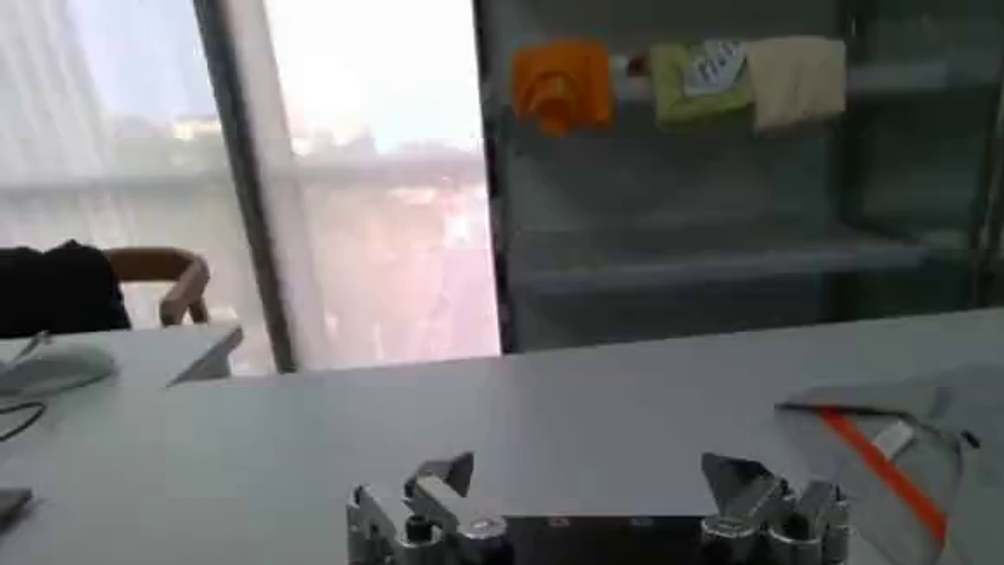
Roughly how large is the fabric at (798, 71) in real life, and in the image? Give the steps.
True span ≈ 15.7 cm
Edges: (794, 37), (804, 121)
Span in the image = √((804 − 794)² + (121 − 37)²) = 85 px
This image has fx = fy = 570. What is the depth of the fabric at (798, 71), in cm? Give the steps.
Distance = focal length × true span ÷ span in the image = 570 × 15.7 ÷ 85 = 105.3 cm
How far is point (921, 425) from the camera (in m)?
0.414
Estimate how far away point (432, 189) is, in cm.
165.1
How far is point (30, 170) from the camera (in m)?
1.605
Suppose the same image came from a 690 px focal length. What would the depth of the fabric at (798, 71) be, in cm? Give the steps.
Distance = focal length × true span ÷ span in the image = 690 × 15.7 ÷ 85 = 127.4 cm
